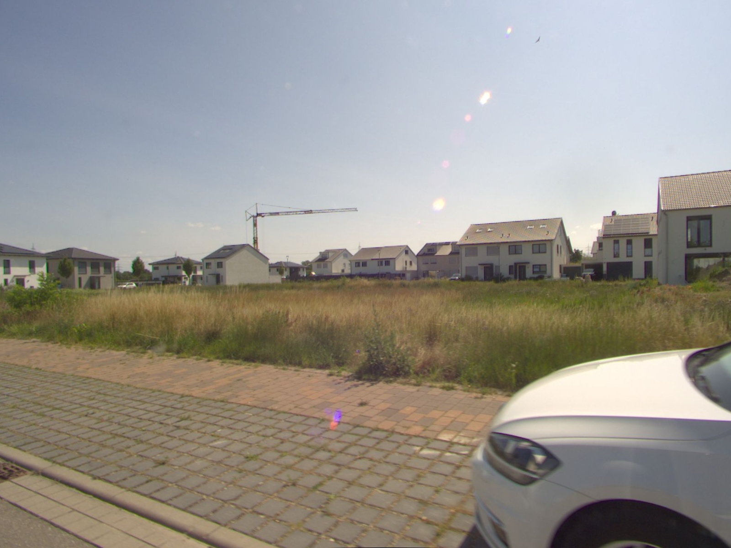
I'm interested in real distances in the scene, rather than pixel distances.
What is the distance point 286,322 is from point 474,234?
65651 mm

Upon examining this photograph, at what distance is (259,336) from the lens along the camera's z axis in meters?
8.21

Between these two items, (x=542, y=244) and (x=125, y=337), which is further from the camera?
(x=542, y=244)

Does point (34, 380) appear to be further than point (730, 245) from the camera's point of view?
No

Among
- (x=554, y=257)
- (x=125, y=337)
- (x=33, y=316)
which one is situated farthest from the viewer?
(x=554, y=257)

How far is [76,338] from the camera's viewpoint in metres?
10.6

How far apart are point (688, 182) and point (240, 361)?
4319 centimetres

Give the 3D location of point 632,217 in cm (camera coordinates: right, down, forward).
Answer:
(3749, -766, 6160)

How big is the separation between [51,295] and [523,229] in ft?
208

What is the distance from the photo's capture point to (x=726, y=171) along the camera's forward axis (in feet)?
123

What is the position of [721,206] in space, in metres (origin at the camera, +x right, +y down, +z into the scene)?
(26.73, -4.92, 32.69)

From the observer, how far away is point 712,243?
3329 cm

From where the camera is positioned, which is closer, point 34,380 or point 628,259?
point 34,380

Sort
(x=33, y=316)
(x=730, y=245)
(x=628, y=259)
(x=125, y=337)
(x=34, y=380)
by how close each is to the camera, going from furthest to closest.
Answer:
(x=628, y=259), (x=730, y=245), (x=33, y=316), (x=125, y=337), (x=34, y=380)

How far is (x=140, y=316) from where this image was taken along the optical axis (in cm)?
1051

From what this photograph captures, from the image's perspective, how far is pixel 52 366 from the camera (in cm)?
793

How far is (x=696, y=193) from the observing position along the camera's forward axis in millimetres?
35438

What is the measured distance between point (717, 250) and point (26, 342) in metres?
41.3

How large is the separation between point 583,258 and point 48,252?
296 feet

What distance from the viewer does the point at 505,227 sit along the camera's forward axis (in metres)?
70.3

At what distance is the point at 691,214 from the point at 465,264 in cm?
3687

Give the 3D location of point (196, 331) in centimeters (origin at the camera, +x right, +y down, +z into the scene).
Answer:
(-345, 114, 932)

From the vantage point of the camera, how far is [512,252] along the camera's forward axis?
69.4 meters
